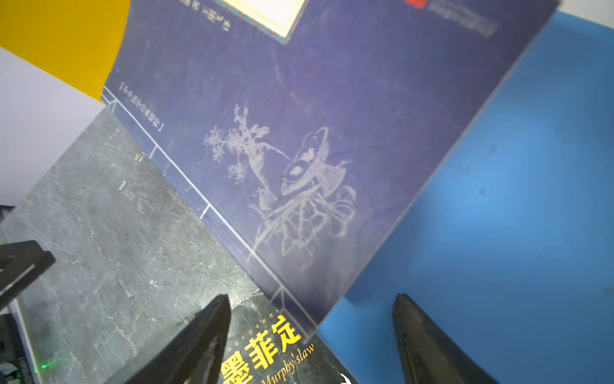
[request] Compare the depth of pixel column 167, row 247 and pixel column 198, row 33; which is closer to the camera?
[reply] pixel column 198, row 33
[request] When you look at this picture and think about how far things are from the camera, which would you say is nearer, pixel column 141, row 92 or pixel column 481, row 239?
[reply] pixel column 481, row 239
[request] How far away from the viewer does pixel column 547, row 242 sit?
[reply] roughly 3.6 in
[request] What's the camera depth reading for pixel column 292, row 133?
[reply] roughly 3.4 in
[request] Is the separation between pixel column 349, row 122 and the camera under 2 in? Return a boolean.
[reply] false
